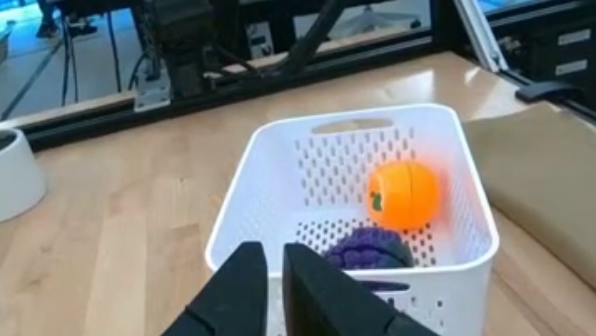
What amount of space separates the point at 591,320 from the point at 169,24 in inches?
21.73

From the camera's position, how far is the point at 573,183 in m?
0.431

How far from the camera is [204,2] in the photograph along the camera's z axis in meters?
0.685

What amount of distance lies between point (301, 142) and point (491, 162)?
0.162 meters

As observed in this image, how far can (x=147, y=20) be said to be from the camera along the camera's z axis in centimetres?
68.9

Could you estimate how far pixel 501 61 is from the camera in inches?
27.14

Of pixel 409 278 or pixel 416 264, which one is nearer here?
pixel 409 278

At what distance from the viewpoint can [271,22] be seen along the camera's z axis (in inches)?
43.34

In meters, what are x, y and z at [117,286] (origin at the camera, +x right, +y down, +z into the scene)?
(-0.145, 0.095, 0.417)

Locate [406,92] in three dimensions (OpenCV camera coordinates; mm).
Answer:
(126, -89, 668)

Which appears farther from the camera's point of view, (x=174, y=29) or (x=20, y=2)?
(x=20, y=2)

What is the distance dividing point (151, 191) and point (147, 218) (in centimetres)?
5.1

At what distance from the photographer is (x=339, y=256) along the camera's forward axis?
351mm

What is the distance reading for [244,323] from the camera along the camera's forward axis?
0.071 m

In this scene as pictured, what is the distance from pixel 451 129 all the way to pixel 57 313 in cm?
32.3

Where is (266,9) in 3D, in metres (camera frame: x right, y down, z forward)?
(-0.065, -0.311, 1.066)

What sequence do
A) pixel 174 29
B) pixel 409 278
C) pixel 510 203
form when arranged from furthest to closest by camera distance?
pixel 174 29, pixel 510 203, pixel 409 278

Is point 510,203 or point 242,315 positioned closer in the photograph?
point 242,315

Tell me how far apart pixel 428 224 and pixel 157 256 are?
0.218 metres

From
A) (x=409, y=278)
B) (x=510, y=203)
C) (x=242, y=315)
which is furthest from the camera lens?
(x=510, y=203)

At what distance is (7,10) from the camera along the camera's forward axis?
404.0 centimetres

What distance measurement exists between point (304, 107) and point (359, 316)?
612mm

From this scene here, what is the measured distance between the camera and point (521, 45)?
79.8cm
